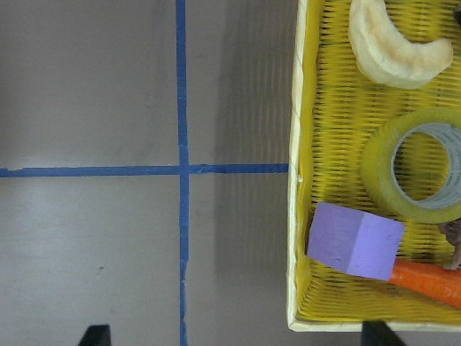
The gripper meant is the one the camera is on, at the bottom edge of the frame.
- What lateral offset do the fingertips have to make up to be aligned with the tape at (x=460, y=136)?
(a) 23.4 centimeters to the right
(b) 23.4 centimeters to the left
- a
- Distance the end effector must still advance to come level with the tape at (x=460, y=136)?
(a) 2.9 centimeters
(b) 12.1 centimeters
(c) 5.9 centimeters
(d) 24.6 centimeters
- d
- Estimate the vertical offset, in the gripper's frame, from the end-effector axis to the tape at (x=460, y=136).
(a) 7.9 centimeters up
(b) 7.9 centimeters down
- a
